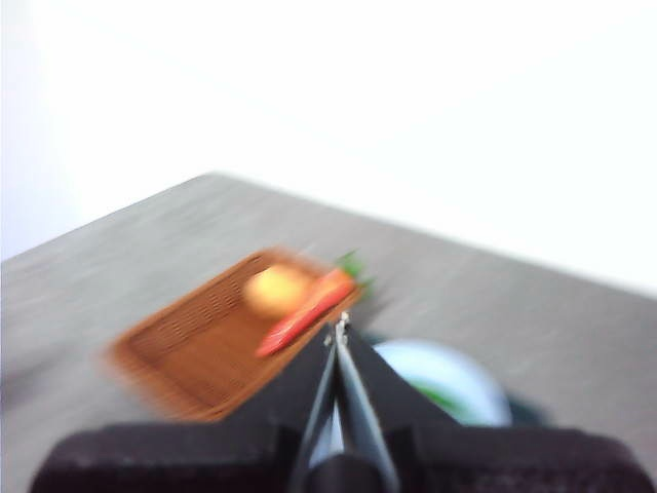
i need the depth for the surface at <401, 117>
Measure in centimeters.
79.8 centimetres from the camera.
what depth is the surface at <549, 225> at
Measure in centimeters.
Depth: 75.4 centimetres.
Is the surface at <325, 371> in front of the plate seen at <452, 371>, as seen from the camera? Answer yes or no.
yes
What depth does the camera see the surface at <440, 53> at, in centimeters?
Estimated at 71.2 centimetres.
